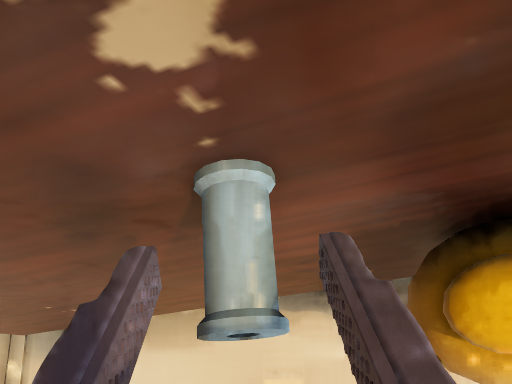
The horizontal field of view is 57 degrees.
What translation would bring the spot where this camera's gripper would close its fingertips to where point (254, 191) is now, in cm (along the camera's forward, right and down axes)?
(0.4, 0.5, -2.5)

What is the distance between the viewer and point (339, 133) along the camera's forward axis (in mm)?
158

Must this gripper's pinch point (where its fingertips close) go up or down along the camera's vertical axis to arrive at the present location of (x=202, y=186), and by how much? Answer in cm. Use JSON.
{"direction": "up", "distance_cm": 2.7}

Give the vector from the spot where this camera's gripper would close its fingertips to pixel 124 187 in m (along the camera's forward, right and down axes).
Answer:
(0.019, -0.046, -0.026)

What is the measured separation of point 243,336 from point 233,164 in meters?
0.062

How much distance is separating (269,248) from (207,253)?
2.2 cm

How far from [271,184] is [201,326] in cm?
5.9

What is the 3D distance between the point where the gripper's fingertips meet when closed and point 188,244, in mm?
99

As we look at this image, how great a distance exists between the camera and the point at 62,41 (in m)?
0.109

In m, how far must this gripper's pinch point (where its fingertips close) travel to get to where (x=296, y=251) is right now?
0.127

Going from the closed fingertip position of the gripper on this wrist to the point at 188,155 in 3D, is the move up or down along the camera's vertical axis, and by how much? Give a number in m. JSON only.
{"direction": "up", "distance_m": 0.037}

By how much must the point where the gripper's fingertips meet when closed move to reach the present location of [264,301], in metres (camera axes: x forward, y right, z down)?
(-0.012, 0.009, 0.012)

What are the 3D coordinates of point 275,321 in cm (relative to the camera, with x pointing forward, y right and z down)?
(15.1, 0.6, 4.2)

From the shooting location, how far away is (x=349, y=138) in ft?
0.530

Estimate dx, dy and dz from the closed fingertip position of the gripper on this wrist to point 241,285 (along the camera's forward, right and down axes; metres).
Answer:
(-0.012, 0.001, 0.006)

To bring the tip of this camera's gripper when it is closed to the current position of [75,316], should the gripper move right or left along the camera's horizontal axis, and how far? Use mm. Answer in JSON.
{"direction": "left", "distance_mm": 41}

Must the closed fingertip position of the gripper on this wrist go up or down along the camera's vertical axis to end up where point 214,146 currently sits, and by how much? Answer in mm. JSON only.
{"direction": "up", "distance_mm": 40}

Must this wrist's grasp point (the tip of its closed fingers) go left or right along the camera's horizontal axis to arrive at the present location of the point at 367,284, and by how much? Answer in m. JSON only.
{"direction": "right", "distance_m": 0.036}

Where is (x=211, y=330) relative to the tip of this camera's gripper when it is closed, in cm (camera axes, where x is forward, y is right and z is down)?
(-1.7, -0.8, 2.0)

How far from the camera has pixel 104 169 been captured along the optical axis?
170mm
